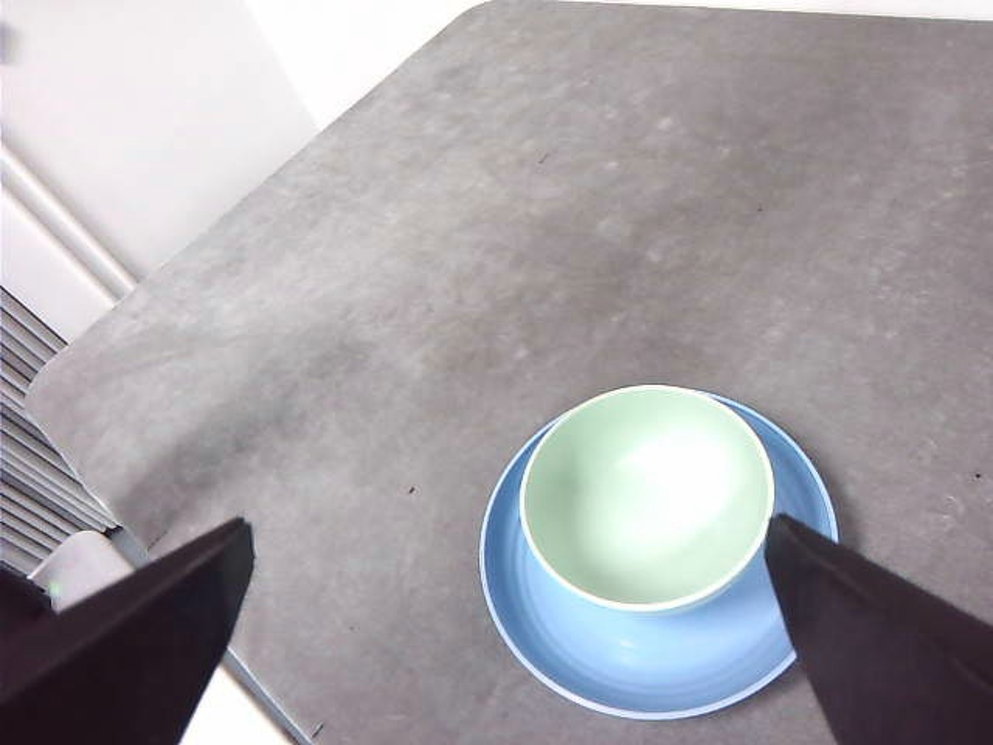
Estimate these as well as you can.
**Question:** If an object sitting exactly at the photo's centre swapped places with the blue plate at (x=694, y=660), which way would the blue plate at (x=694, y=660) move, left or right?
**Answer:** left

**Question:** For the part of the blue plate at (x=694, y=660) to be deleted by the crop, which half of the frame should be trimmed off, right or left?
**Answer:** right

